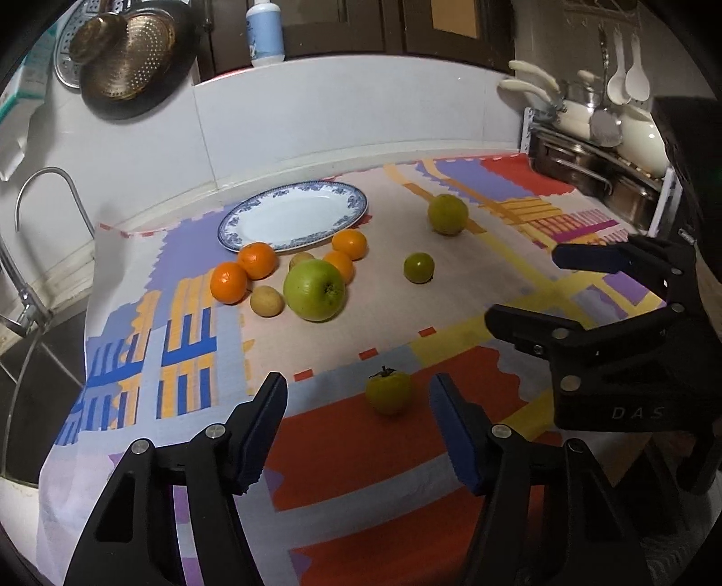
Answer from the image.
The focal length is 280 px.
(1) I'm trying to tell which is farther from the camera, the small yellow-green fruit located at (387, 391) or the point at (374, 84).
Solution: the point at (374, 84)
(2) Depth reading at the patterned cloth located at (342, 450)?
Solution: about 152 mm
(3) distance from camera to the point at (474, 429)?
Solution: about 74 mm
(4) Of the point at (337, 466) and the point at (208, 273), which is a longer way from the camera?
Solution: the point at (208, 273)
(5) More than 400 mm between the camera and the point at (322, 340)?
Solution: no
